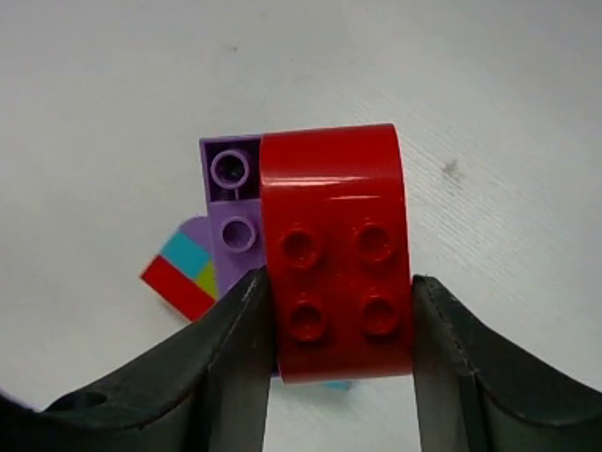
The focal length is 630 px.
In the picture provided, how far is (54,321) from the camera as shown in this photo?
435 millimetres

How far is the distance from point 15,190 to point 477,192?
33.8 centimetres

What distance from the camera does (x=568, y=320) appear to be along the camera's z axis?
0.351 metres

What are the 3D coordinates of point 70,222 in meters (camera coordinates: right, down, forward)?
(-0.164, -0.003, 0.456)

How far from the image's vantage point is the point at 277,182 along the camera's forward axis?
13.3 centimetres

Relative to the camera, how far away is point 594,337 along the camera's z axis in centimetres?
34.5

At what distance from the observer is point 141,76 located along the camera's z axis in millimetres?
480

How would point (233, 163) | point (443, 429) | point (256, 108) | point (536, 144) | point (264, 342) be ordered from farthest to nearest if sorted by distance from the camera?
point (256, 108) > point (536, 144) > point (233, 163) > point (264, 342) > point (443, 429)

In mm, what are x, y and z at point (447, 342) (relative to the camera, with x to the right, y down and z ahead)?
(23, 18, 98)

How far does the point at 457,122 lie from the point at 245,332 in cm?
32.6

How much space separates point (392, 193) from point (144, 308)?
0.321 meters

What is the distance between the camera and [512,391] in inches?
3.06

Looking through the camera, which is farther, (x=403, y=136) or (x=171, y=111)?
(x=171, y=111)

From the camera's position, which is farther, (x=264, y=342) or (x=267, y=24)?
(x=267, y=24)

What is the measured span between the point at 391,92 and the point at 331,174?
12.08 inches

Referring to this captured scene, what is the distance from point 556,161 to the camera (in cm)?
37.9

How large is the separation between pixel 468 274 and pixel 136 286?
0.716 ft

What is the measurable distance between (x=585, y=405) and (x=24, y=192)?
18.59 inches

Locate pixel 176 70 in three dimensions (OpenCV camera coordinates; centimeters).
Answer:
(-9.4, -11.8, 47.4)

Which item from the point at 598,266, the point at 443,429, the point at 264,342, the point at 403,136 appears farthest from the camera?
the point at 403,136

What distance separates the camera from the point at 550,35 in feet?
1.329

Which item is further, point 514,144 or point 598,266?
point 514,144

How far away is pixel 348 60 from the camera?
439 millimetres
